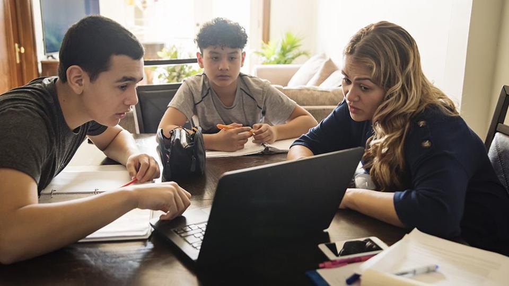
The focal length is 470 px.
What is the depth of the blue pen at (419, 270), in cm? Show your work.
Edge pixels: (395, 275), (438, 267)
Actual size parallel to the image plane ≈ 7.0 cm
Apparent size = √((438 - 395)² + (275 - 267)²) = 44 px
Distance from the camera = focal length · actual size / apparent size = 470 · 7.0 / 44 = 74.8 cm
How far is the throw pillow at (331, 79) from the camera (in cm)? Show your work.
Edge pixels: (321, 88), (341, 70)
Actual size parallel to the image plane ≈ 20.1 cm
Apparent size = √((341 - 321)² + (88 - 70)²) = 27 px
Distance from the camera = focal length · actual size / apparent size = 470 · 20.1 / 27 = 349.9 cm
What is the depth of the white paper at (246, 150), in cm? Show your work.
Edge pixels: (206, 150), (292, 143)
Actual size parallel to the image plane ≈ 30.6 cm
Apparent size = √((292 - 206)² + (150 - 143)²) = 86 px
Distance from the camera = focal length · actual size / apparent size = 470 · 30.6 / 86 = 167.2 cm
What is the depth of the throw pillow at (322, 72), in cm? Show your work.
Edge pixels: (307, 86), (334, 62)
Actual size parallel to the image plane ≈ 30.2 cm
Apparent size = √((334 - 307)² + (86 - 62)²) = 36 px
Distance from the camera = focal length · actual size / apparent size = 470 · 30.2 / 36 = 394.3 cm
